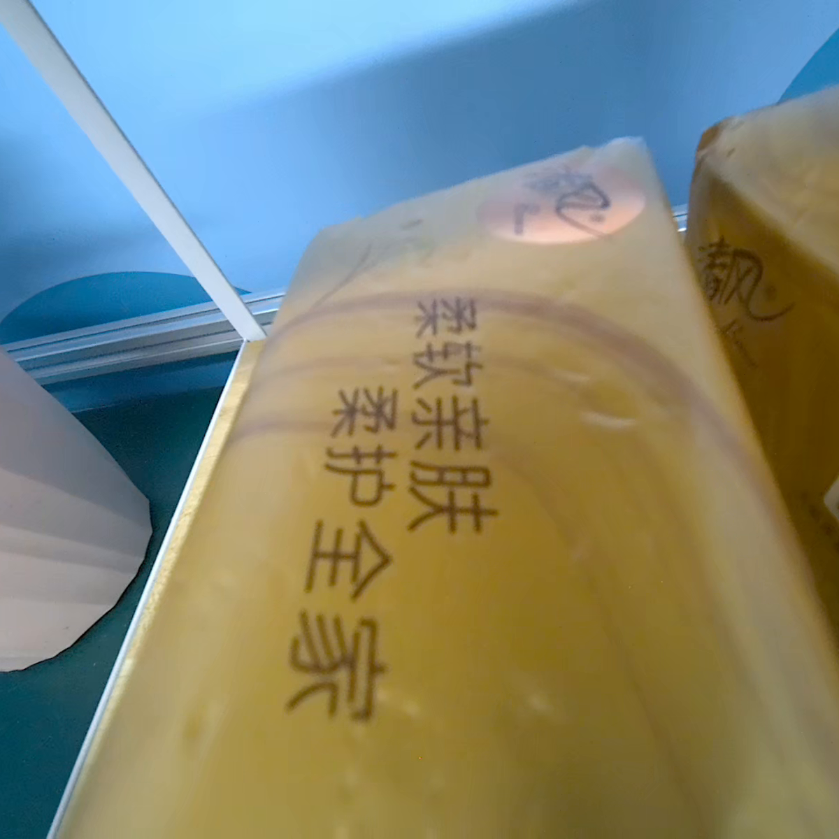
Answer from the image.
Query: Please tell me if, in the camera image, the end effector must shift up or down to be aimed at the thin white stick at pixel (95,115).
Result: up
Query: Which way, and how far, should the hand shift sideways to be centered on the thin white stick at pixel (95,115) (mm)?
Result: left by 124 mm
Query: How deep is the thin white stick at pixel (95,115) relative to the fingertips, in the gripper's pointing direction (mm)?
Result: approx. 116 mm
